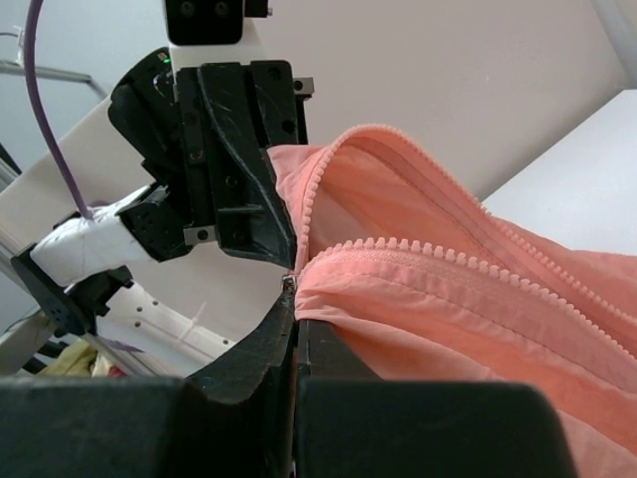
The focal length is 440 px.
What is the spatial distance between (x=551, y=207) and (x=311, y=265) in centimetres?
62.5

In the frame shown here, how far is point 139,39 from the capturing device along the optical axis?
5.622 ft

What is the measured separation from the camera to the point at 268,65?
0.240 metres

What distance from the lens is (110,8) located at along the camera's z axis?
1672 millimetres

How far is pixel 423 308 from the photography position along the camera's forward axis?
0.140 m

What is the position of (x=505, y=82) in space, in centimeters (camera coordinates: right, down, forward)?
(33.3, -27.9, 78.3)

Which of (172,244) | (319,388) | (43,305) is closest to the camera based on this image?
(319,388)

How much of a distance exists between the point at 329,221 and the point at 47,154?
28.03 inches

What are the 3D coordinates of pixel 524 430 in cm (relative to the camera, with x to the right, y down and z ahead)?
(1.5, 1.4, 3.1)

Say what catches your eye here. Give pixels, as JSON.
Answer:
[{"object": "teeth", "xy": [441, 255]}]

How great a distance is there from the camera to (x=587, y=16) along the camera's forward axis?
0.767 meters

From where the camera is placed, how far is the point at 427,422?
3.1cm

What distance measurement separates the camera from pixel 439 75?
2.511 feet

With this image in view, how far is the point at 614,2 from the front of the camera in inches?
29.23

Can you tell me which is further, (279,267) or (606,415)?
(279,267)

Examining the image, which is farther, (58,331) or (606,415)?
(58,331)

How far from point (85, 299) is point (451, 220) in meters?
0.462

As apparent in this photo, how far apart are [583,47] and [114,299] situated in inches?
34.19
